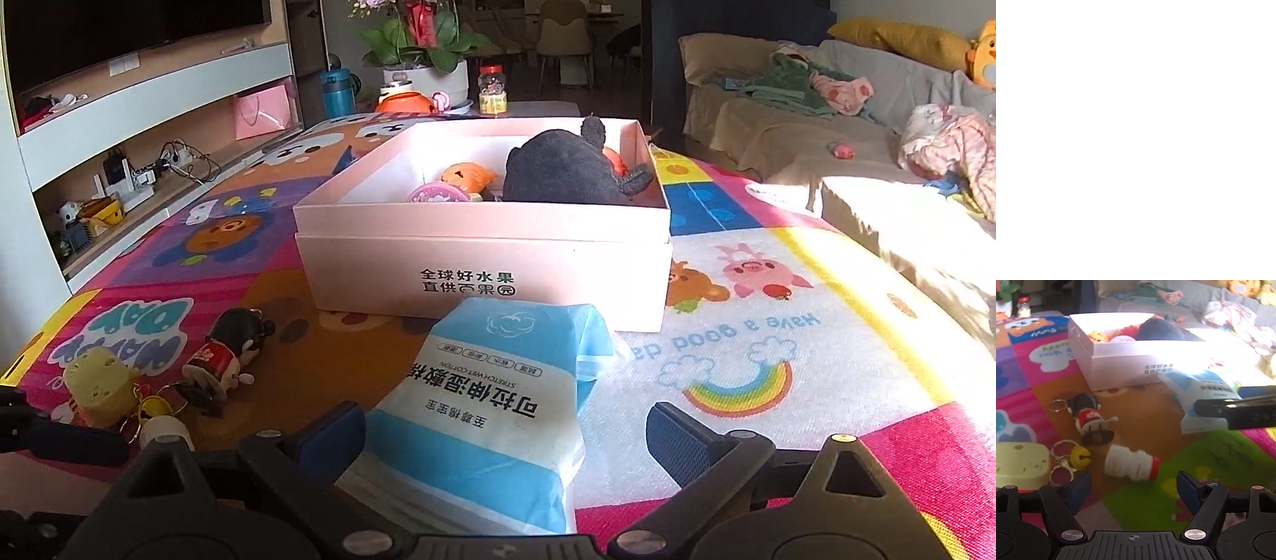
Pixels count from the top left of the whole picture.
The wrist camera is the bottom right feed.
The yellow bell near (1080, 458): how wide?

~2.0 centimeters

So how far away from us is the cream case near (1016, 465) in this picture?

~14.0 centimeters

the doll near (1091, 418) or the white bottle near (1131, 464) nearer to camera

The white bottle

